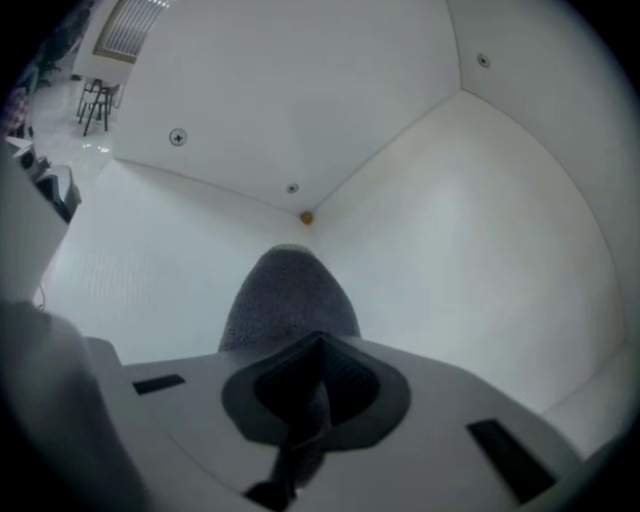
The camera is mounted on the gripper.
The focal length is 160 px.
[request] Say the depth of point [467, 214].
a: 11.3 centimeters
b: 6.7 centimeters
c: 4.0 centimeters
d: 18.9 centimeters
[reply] a: 11.3 centimeters
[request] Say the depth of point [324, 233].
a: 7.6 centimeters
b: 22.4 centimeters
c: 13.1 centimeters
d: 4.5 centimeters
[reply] b: 22.4 centimeters
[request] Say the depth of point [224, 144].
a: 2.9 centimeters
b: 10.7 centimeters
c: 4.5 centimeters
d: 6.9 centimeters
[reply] b: 10.7 centimeters
